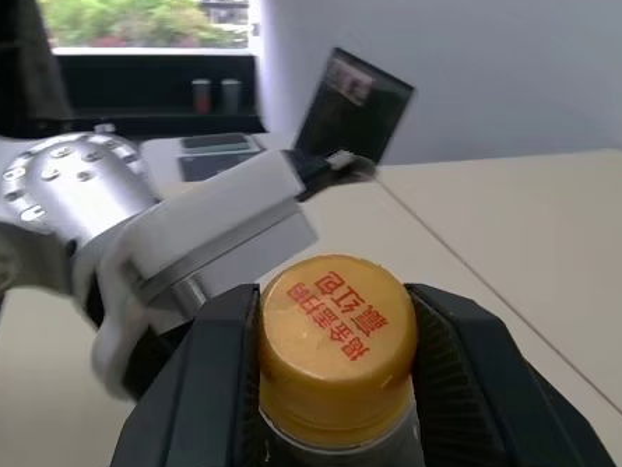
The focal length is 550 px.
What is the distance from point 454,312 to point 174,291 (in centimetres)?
7.7

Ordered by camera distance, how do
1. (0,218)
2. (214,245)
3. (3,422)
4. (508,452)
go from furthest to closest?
(3,422) > (0,218) > (214,245) > (508,452)

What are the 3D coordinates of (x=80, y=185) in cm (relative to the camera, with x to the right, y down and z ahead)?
(-9.0, -1.9, 21.1)

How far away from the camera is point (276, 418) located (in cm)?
9.0

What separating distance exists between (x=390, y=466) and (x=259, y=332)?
34 mm

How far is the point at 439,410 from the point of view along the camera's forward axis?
0.081 metres

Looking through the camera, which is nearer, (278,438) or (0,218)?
(278,438)

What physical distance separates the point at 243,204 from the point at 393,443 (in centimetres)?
6.6

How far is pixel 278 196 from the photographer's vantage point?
0.445 ft

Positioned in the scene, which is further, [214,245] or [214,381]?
[214,245]

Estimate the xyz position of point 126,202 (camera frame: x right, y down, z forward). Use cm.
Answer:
(-7.1, -1.2, 20.9)

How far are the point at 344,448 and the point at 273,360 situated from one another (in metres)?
0.021

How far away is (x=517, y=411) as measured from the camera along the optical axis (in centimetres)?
6.6

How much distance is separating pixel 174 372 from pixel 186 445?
1.2cm

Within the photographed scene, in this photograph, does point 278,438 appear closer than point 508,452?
No

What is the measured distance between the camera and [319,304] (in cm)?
9.0

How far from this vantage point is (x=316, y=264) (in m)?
0.096

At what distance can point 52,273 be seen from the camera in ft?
0.716

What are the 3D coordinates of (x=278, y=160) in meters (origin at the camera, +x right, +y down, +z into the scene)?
(-0.008, -0.018, 0.139)

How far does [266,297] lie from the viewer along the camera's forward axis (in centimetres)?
9.2

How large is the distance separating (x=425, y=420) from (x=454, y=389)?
1.4 centimetres

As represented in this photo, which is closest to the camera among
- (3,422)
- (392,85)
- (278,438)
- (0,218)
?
(278,438)

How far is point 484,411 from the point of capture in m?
0.067
